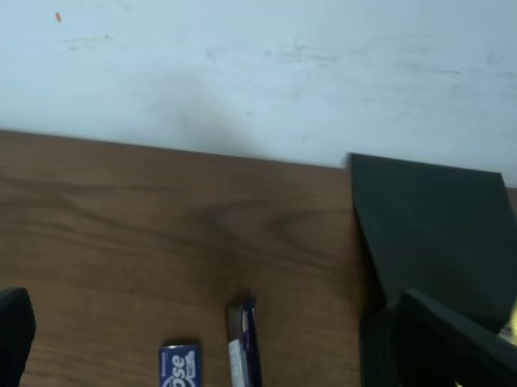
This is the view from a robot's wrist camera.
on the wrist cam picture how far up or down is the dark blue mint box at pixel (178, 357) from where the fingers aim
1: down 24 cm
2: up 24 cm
1: down 24 cm

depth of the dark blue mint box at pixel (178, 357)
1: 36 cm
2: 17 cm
1: 36 cm

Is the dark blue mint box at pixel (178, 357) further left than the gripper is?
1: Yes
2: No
1: Yes

